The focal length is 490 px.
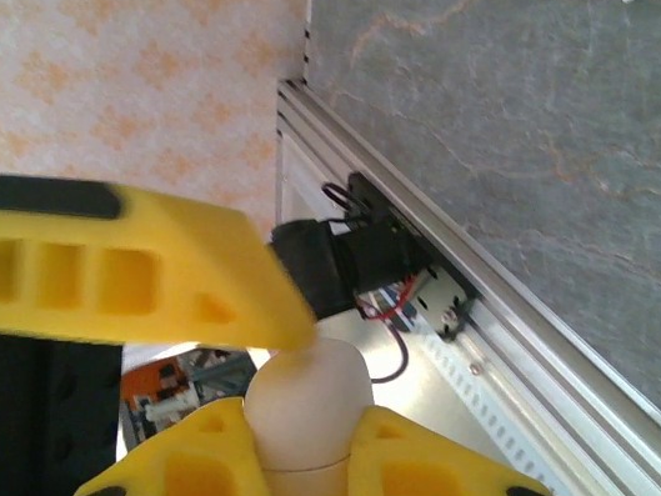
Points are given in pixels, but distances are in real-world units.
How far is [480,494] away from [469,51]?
331mm

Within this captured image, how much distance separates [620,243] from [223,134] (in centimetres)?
52.5

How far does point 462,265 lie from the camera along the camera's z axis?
40.2 centimetres

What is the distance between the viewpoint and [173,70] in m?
0.586

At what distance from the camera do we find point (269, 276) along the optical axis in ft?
0.278

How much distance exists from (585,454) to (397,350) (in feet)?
0.778

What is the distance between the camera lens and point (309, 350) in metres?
0.088

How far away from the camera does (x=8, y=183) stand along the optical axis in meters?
0.080

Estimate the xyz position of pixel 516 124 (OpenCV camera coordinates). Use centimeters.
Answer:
(12.0, -8.0, 31.9)

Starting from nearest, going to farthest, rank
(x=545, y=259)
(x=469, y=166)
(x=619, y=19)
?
(x=619, y=19), (x=545, y=259), (x=469, y=166)

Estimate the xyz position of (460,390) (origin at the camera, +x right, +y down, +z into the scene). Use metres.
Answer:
(0.121, 0.132, 0.457)

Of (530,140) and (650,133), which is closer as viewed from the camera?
(650,133)

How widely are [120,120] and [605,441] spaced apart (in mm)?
588

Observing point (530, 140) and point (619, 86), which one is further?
point (530, 140)

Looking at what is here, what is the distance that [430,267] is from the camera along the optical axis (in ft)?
1.428

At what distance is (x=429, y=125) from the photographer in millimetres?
398

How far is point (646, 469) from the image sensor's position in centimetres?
29.8
